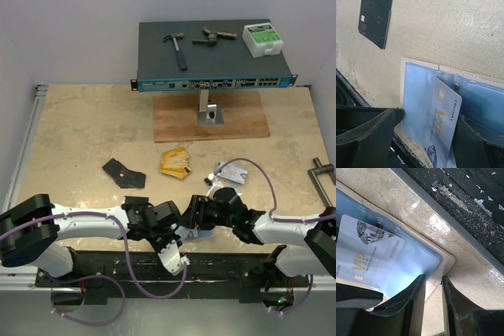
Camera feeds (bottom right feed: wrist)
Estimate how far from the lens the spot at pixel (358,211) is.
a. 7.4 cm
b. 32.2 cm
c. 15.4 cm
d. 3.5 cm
c
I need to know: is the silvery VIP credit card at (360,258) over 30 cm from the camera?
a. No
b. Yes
a
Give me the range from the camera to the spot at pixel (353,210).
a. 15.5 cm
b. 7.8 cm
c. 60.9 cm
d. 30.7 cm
a
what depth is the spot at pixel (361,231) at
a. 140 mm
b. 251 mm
a
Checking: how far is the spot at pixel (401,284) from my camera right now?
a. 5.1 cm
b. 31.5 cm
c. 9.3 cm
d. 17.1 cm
d
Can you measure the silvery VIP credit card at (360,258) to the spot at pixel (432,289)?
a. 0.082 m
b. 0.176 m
a
